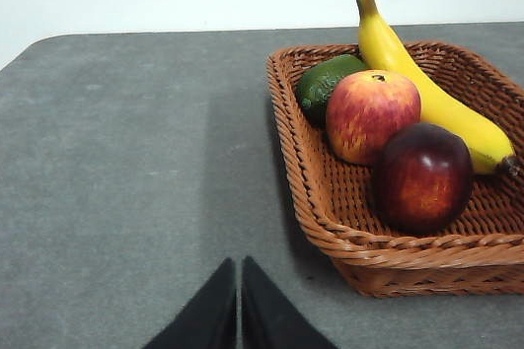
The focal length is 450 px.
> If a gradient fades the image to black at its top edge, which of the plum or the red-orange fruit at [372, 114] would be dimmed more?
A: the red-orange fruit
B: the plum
A
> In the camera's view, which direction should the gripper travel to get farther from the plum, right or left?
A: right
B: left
B
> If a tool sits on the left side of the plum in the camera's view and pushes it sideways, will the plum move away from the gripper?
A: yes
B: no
A
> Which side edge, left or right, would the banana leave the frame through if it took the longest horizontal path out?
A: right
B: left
B
